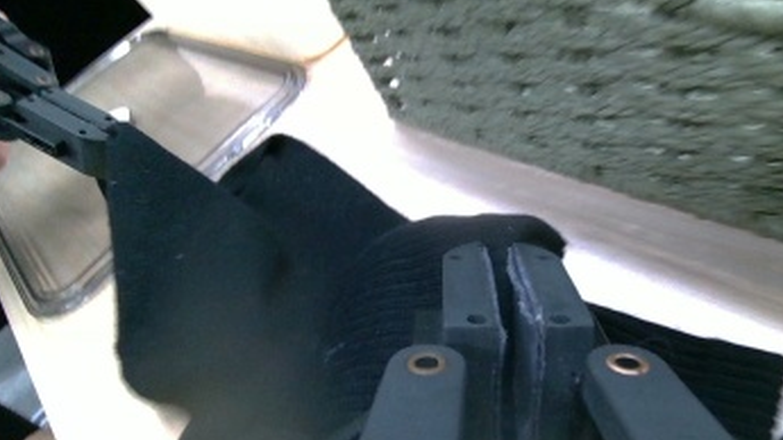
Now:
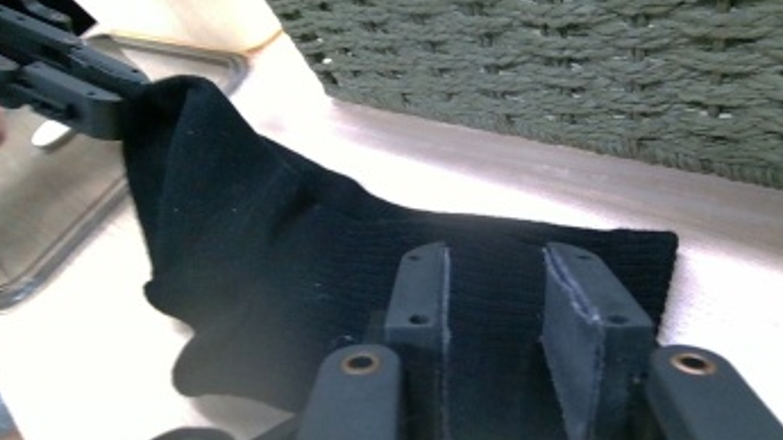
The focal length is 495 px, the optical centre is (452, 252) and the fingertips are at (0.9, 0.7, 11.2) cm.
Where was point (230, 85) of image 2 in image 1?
[287, 97]
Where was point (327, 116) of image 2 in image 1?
[392, 142]
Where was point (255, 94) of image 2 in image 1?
[310, 110]
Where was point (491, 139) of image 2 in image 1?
[567, 186]
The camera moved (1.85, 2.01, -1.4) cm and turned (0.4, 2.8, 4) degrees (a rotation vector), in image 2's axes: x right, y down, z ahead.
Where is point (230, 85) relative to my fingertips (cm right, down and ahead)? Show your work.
Match in image 1: (287, 97)
Lens distortion: small
Without the rotation = (287, 97) rotated by (-0.4, -2.8, -4) degrees = (250, 111)
Disparity in y = 111 − 85 = 26 px
Pixels from centre = 111 − 252 = -141 px
Depth = (focal length × move down − pixels from centre × move ahead) / disparity = (495 × 2.01 − (-141) × (-1.4)) / 26 = (994.95 − 197.4) / 26 = 797.55 / 26 = 30.7 cm
Right of the camera ≈ -13.9 cm
Down from the camera ≈ -10.5 cm
Offset = (right, down, depth) − fingertips = (-13.9, -10.5, 30.7) − (0.9, 0.7, 11.2) = (-14.8, -11.2, 19.5) cm
Between the fingers? no
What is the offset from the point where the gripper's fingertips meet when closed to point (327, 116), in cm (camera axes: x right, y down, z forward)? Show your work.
Match in image 1: (392, 142)
Lens distortion: small
Without the rotation = (392, 142) rotated by (-0.4, -2.8, -4) degrees = (360, 150)
Disparity in y = 150 − 116 = 34 px
Pixels from centre = 150 − 252 = -102 px
Depth = (focal length × move down − pixels from centre × move ahead) / disparity = (495 × 2.01 − (-102) × (-1.4)) / 34 = (994.95 − 142.8) / 34 = 852.15 / 34 = 25.1 cm
Right of the camera = (x − centre x) × depth / focal length = (327 − 452) × 25.1 / 495 = -6.3 cm
Down from the camera = (y − centre y) × depth / focal length = (116 − 252) × 25.1 / 495 = -6.9 cm
Offset = (right, down, depth) − fingertips = (-6.3, -6.9, 25.1) − (0.9, 0.7, 11.2) = (-7.2, -7.6, 13.9) cm
Between the fingers? no
